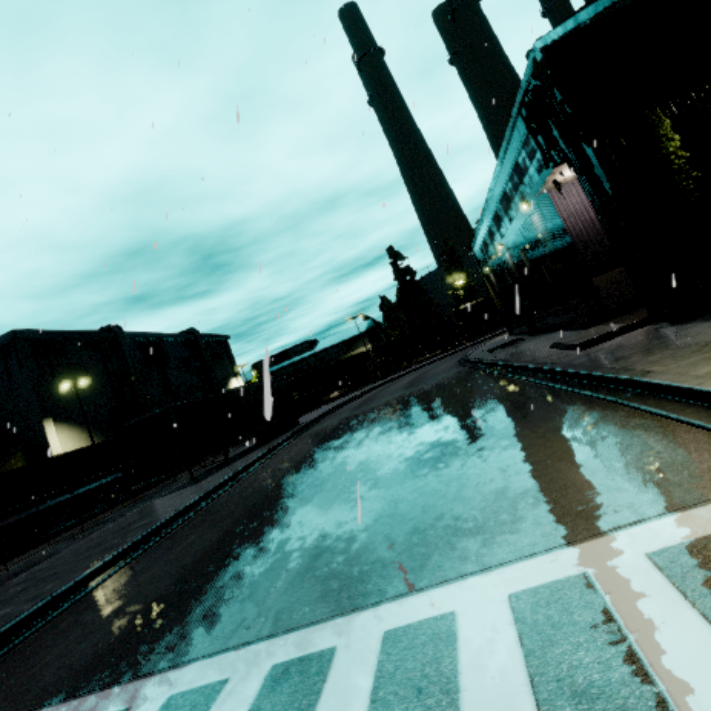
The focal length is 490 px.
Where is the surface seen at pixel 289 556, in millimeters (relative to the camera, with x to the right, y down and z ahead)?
(-974, 2840, 7299)

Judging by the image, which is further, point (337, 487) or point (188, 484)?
point (188, 484)

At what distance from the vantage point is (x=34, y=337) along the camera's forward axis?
1577 inches

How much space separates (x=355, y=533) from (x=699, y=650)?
4699 millimetres

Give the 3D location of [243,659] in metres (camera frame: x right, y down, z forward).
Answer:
(-1.06, 2.80, 4.81)

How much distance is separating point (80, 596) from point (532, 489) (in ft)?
29.4

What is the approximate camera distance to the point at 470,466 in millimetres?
8223

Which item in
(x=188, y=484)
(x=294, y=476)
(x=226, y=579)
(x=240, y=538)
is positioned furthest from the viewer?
(x=188, y=484)

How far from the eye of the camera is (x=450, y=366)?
37.1 metres

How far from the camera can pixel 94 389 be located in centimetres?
4638

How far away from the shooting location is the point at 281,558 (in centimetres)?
737

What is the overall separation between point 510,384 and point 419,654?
40.7ft

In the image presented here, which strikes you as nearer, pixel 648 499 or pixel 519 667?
pixel 519 667

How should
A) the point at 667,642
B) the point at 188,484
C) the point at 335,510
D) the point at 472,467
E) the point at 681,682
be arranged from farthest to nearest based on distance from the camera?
the point at 188,484
the point at 335,510
the point at 472,467
the point at 667,642
the point at 681,682

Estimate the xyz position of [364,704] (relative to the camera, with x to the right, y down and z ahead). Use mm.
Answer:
(43, 2300, 3537)

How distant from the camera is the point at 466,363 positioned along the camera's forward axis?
3251 centimetres

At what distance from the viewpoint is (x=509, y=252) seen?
2812 cm

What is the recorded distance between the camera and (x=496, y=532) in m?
5.37

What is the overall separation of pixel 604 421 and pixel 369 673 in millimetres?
5454

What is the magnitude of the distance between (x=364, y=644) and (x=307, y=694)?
592 mm

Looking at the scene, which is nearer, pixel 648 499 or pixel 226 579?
pixel 648 499

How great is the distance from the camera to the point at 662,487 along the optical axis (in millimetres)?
4904

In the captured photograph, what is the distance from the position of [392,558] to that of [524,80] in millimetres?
14118
